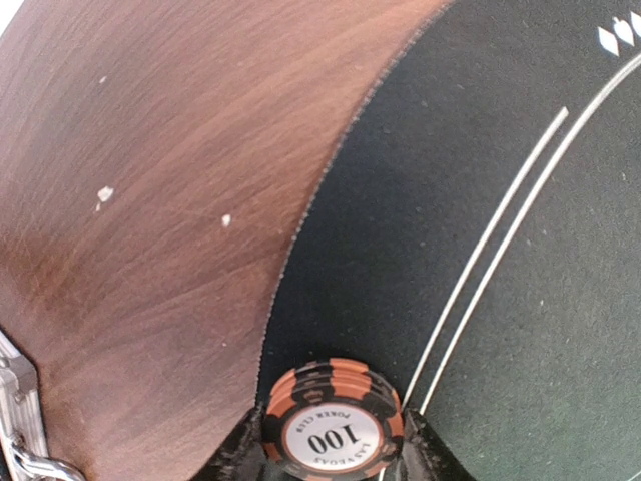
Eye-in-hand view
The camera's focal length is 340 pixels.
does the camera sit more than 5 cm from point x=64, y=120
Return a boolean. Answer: True
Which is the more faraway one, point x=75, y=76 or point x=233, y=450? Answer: Point x=75, y=76.
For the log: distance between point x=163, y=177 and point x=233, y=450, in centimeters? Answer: 8.5 cm.
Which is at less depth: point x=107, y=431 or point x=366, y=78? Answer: Point x=366, y=78.
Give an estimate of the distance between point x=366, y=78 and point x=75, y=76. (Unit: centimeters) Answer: 12.6 cm.
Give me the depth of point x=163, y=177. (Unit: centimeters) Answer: 10.1 cm.
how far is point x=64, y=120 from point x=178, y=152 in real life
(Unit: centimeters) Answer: 7.1 cm.
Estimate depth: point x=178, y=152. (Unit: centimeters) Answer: 9.9 cm.
